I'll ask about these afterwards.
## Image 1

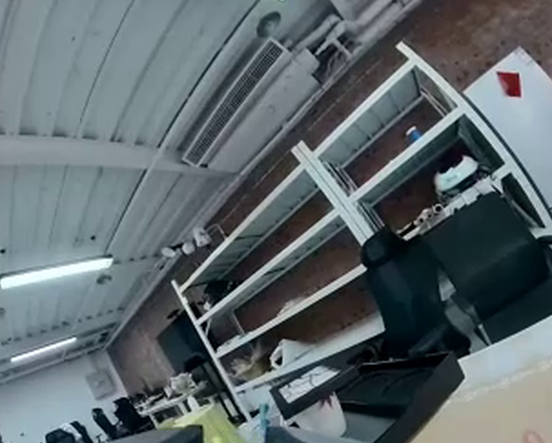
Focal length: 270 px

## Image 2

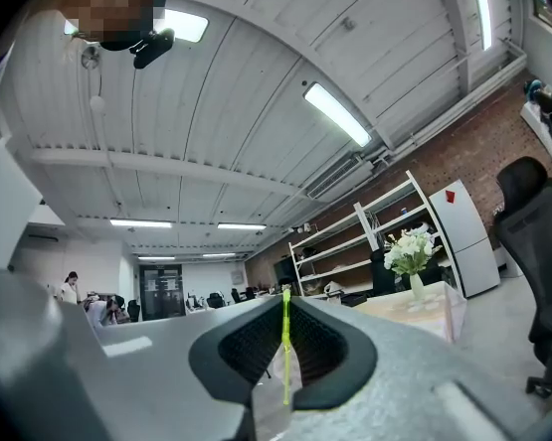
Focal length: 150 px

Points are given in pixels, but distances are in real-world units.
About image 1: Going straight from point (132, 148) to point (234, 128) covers 88 centimeters.
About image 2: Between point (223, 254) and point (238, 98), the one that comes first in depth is point (238, 98).
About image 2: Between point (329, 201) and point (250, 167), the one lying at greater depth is point (329, 201).
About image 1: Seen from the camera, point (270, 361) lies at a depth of 238 centimeters.
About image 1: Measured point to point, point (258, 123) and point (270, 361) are 220 centimeters apart.
